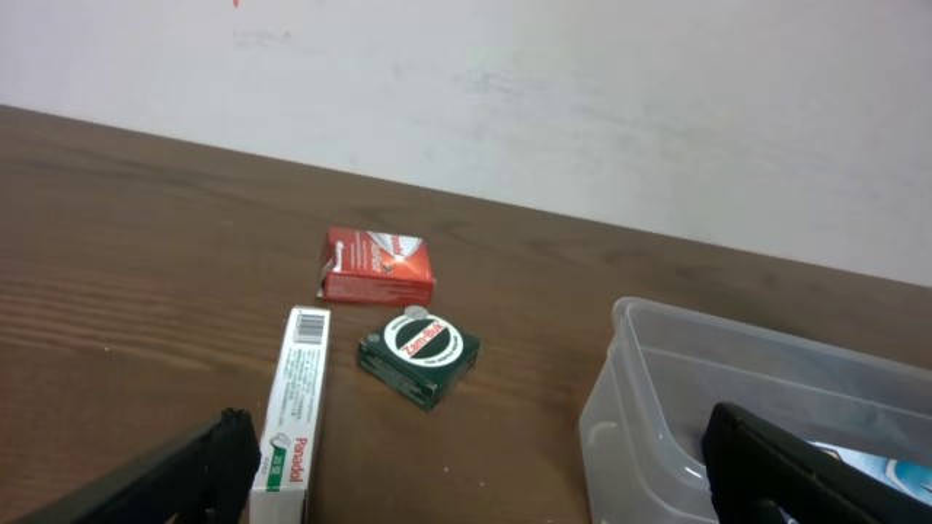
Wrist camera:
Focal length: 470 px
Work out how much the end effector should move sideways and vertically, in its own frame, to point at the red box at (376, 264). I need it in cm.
7.6 cm to the left / 9.7 cm down
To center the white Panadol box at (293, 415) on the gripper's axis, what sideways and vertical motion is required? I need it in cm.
8.4 cm to the left / 9.2 cm down
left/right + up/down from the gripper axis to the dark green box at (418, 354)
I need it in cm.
3.4 cm to the left / 12.3 cm down
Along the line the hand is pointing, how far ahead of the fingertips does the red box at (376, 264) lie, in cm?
roughly 27.5 cm
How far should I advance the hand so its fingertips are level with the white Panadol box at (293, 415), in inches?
roughly 3.9 in
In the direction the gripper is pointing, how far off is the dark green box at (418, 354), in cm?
roughly 18.9 cm
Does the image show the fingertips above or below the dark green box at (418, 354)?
below
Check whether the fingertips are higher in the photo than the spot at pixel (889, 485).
yes
